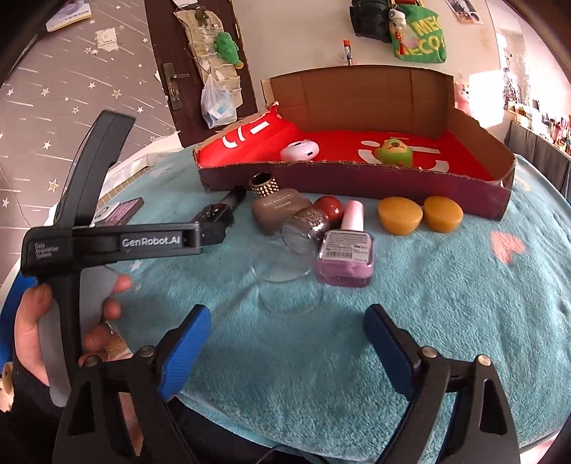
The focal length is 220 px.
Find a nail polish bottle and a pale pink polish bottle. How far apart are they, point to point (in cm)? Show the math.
Nail polish bottle: at (274, 207), depth ≈ 18.7 cm
Pale pink polish bottle: at (343, 263), depth ≈ 12.6 cm
Gap in the image plane ≈ 6.3 cm
Depth gap = 18.7 - 12.6 = 6.1 cm
Total distance = √(gap in the image plane² + depth gap²) = √(6.3² + 6.1²) = 8.8 cm
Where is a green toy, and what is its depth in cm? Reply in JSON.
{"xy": [393, 152], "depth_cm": 20.6}
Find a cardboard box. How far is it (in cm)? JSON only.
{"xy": [371, 99], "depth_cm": 31.7}
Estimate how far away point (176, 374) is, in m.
0.068
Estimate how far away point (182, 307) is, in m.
0.145
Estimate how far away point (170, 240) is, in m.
0.114
